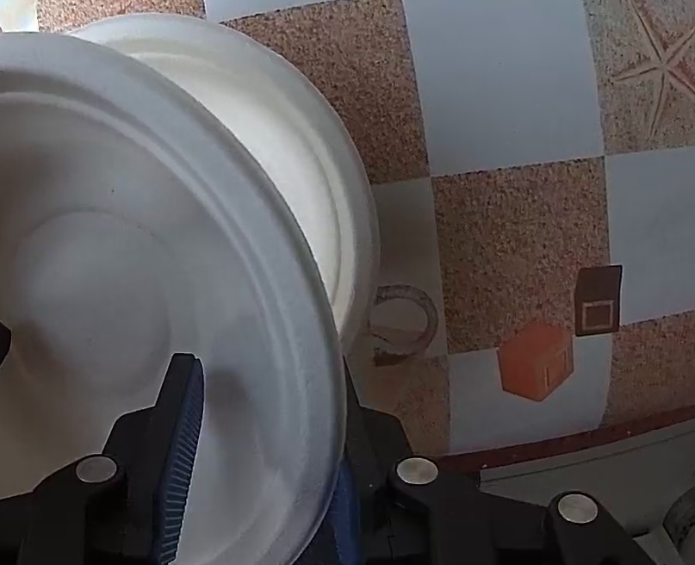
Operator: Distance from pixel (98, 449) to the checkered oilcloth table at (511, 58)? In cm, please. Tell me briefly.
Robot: Just about 18 centimetres.
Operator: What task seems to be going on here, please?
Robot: Picking up or stacking bowls.
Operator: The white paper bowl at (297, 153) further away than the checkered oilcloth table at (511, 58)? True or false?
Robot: False.
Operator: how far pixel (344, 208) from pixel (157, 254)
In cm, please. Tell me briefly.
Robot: I get 5 centimetres.
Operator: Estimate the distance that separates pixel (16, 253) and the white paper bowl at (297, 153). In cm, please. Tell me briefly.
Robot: About 8 centimetres.
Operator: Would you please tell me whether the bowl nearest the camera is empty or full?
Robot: It is empty.
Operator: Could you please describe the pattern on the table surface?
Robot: It has a checkered pattern of pale squares and speckled brown squares, with a starfish design on one of them.
